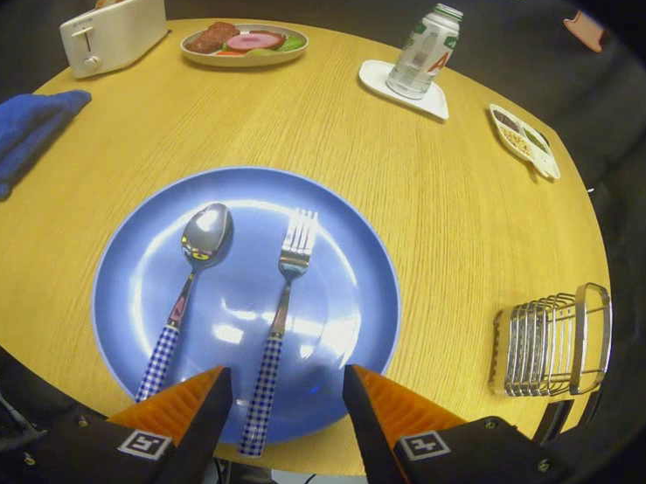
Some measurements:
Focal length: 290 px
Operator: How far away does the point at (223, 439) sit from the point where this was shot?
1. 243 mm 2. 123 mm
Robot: 2.
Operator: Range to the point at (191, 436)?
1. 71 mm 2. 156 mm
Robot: 1.
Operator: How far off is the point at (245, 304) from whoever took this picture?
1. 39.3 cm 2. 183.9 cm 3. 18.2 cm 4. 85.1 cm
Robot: 3.
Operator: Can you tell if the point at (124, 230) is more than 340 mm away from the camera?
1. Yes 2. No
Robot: 2.
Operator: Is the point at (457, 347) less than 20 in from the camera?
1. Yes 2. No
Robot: 1.
